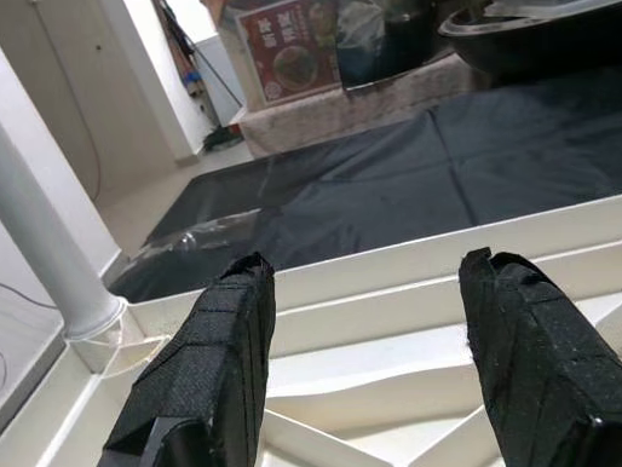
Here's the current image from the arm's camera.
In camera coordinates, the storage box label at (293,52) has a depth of 1012 millimetres.
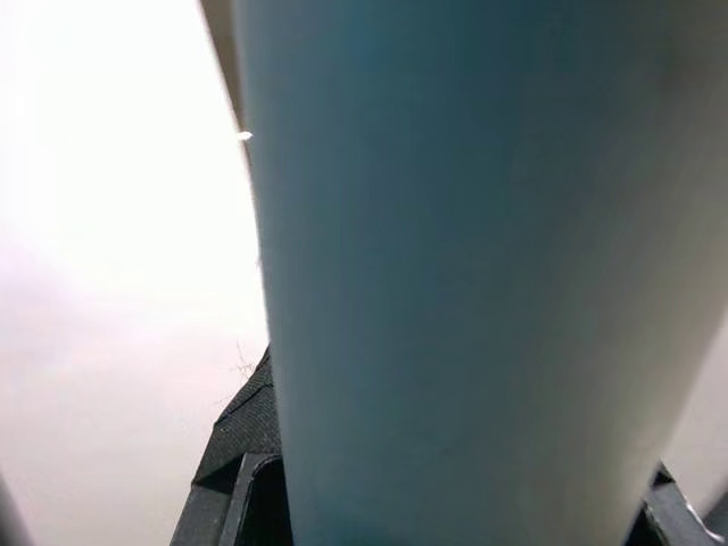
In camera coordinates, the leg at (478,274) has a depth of 47 millimetres.
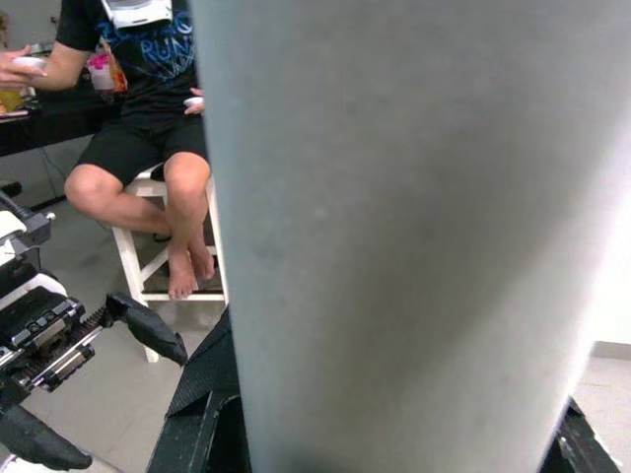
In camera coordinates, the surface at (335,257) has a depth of 49 millimetres.
